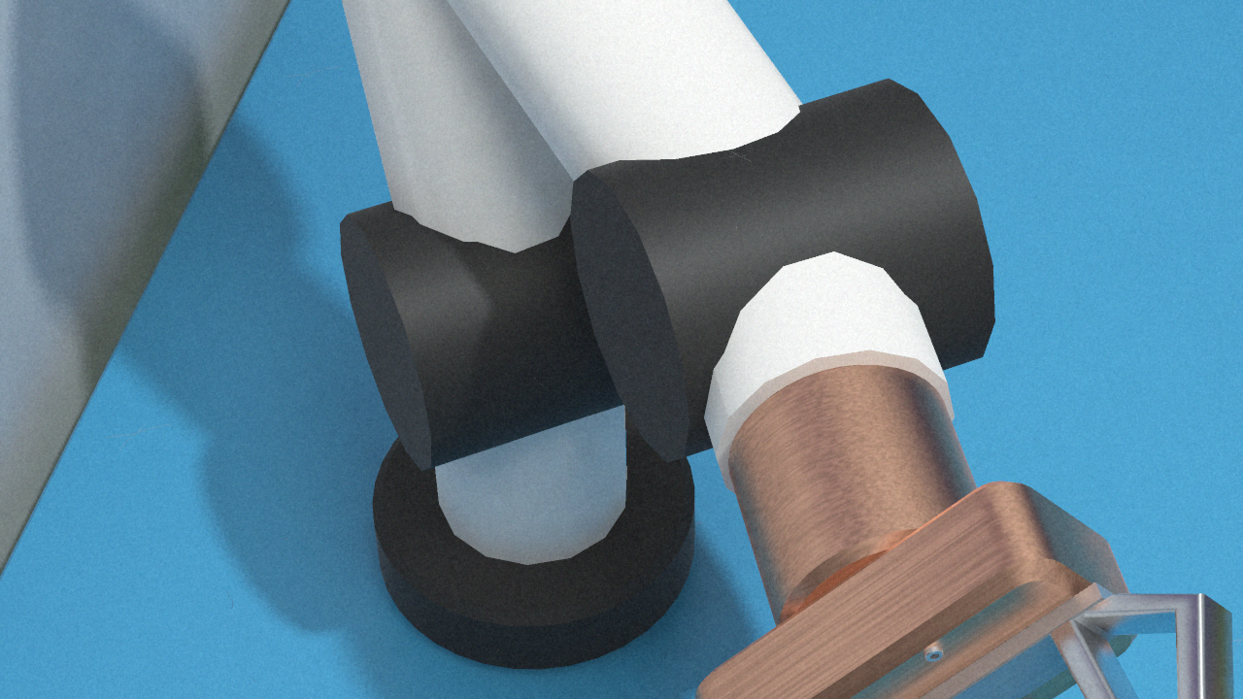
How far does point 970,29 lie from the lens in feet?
4.162

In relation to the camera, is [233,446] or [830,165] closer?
[830,165]

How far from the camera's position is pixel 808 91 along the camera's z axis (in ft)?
4.076

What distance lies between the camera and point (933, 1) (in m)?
1.282

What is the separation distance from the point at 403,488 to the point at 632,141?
0.259 meters

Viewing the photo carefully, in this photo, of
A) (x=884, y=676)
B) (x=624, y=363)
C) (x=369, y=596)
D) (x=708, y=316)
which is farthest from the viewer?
(x=369, y=596)

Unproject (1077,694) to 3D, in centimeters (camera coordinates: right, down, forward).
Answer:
(17.0, 12.9, 101.8)

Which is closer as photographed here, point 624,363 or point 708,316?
point 708,316

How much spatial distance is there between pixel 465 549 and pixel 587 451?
7.2cm

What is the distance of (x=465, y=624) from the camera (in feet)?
3.324

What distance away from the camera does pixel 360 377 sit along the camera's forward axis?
3.710ft

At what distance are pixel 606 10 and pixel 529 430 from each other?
0.176 m

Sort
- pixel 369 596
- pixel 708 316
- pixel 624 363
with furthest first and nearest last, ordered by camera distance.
1. pixel 369 596
2. pixel 624 363
3. pixel 708 316

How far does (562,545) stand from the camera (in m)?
1.015

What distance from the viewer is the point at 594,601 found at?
3.308 feet

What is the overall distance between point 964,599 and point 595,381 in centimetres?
25.5

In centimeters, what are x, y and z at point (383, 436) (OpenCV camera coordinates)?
(-9.7, 3.5, 110.9)

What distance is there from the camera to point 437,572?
1018 mm

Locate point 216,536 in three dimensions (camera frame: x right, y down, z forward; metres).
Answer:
(-0.160, 0.074, 1.076)

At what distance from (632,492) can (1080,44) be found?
0.359 m

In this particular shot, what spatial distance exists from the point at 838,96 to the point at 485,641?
0.911 feet

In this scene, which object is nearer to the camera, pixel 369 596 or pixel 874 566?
pixel 874 566

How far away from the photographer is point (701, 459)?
1098 millimetres
